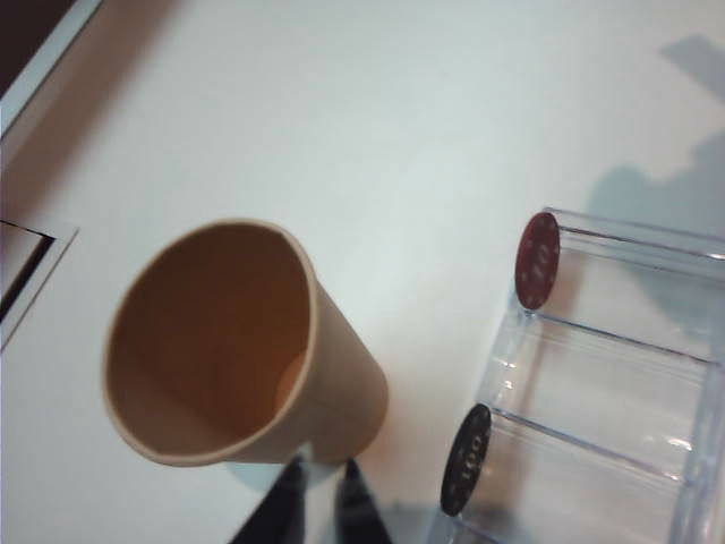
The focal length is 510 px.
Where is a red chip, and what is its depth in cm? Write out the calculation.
Location: (537, 257)
Endpoints: (530, 309), (544, 212)
Apparent span = √((544 - 530)² + (309 - 212)²) = 98 px
Actual span ≈ 3.8 cm
Distance from the camera = focal length × actual span / apparent span = 510 × 3.8 / 98 = 19.8 cm
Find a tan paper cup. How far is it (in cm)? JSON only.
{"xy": [235, 362], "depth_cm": 21.0}
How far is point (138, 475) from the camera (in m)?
0.24
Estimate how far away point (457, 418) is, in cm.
20.7
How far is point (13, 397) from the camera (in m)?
0.29
